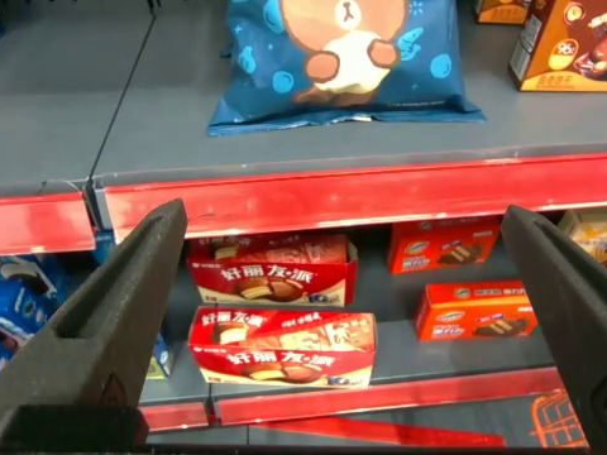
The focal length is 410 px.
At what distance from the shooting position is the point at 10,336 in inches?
21.51

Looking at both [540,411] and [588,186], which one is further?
[540,411]

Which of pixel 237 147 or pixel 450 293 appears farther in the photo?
pixel 450 293

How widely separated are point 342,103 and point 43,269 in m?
0.55

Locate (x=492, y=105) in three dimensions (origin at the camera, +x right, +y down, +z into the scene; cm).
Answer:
(14.5, -9.4, 30.9)

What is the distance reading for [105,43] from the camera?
38.9 centimetres

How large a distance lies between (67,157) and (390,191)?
0.22 m

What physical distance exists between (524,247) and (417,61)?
0.19 m

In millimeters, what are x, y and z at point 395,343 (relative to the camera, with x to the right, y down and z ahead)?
(135, 169, 600)

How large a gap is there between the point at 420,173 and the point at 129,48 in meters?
0.29

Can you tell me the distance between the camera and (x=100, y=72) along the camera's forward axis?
1.168 ft

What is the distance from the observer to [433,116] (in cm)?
29.6

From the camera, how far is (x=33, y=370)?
69 mm

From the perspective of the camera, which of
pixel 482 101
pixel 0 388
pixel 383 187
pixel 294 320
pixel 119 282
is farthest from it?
pixel 294 320

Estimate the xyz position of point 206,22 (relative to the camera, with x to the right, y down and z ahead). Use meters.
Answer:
(-0.095, -0.202, 0.405)

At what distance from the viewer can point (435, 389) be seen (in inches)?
22.70

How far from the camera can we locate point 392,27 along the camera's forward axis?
0.25m

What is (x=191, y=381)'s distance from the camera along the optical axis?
0.57 meters

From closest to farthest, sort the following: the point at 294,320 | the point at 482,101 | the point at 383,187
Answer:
1. the point at 383,187
2. the point at 482,101
3. the point at 294,320

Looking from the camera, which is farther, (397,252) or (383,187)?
(397,252)

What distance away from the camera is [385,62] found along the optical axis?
0.26 m

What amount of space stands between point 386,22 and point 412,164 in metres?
0.09

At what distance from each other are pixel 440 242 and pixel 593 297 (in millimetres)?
578
